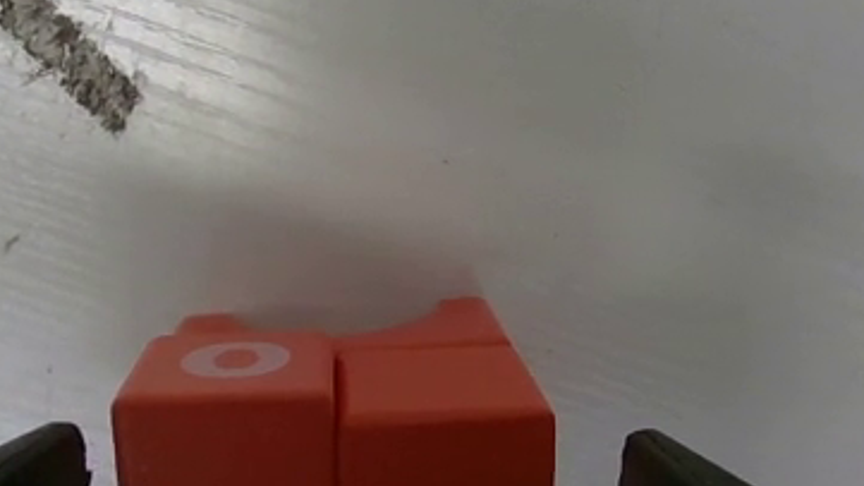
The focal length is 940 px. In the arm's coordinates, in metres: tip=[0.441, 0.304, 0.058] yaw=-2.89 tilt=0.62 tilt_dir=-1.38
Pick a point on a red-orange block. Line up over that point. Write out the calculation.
Red-orange block: pixel (223, 408)
Going straight down, the gripper lands at: (348, 451)
Offset right in the picture ≈ -0.017 m
Offset up in the picture ≈ 0.014 m
Picture right, in the arm's axes = (cos(yaw), sin(yaw)) = (cos(-2.89), sin(-2.89)) = (-0.969, -0.249)
Picture up, in the arm's axes = (-sin(yaw), cos(yaw)) = (0.249, -0.969)
Move = offset right × picture right + offset up × picture up = -0.017 × (-0.969, -0.249) + 0.014 × (0.249, -0.969) = (0.020, -0.009) m
Target = tip + move = (0.441, 0.304) + (0.020, -0.009) = (0.461, 0.295) m
Distance to move = √(0.020² + (-0.009)²) = 0.022 m
Lined up before moving (within 0.02 m)? 0.022 ≥ 0.02, so no
